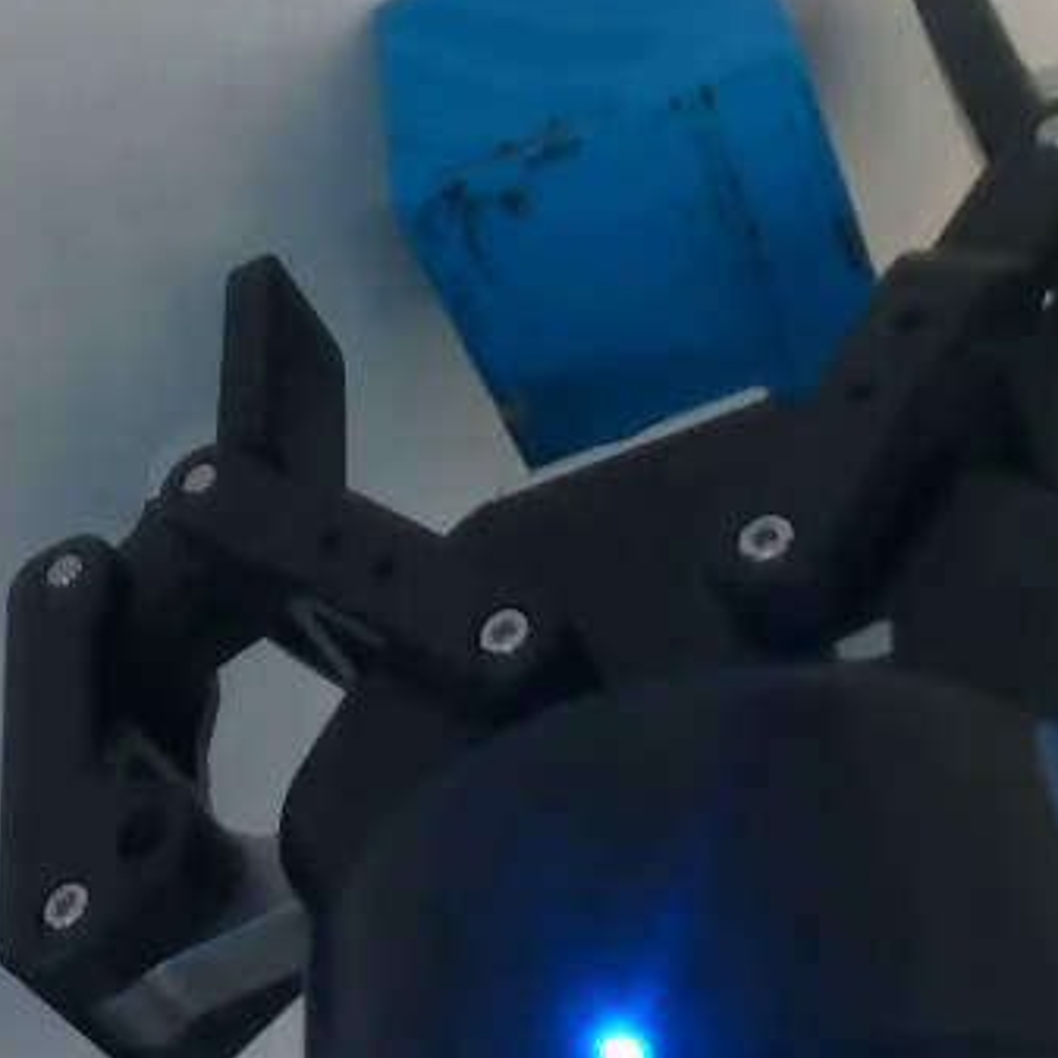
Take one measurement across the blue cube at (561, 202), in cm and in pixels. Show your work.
Real size ≈ 4.8 cm
Opposite edges: (418, 263), (815, 96)
Size in pixels = √((815 - 418)² + (263 - 96)²) = 431 px
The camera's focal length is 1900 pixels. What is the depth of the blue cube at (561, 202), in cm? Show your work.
Depth = focal length · real size / size in pixels = 1900 · 4.8 / 431 = 21.2 cm
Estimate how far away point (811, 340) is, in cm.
23.0
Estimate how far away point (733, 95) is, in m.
0.210
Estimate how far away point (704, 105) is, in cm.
21.1
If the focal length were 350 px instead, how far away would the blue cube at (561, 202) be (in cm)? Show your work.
Depth = focal length · real size / size in pixels = 350 · 4.8 / 431 = 3.9 cm
